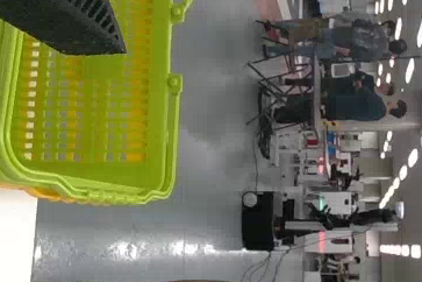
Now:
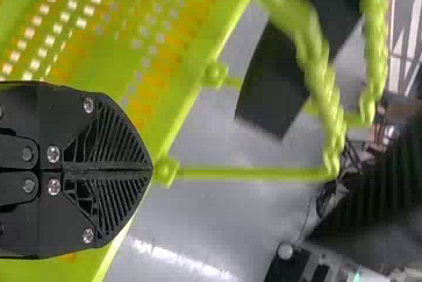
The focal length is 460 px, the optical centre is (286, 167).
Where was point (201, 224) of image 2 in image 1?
[168, 199]
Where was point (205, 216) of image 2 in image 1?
hidden
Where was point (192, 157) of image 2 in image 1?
hidden
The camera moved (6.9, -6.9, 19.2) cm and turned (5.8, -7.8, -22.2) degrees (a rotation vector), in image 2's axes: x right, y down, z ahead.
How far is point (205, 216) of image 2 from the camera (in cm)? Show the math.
Match in image 1: hidden, so can't triangulate
Depth ≈ 264.1 cm
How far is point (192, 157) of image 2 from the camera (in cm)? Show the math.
Match in image 1: hidden, so can't triangulate
Depth ≈ 226.6 cm
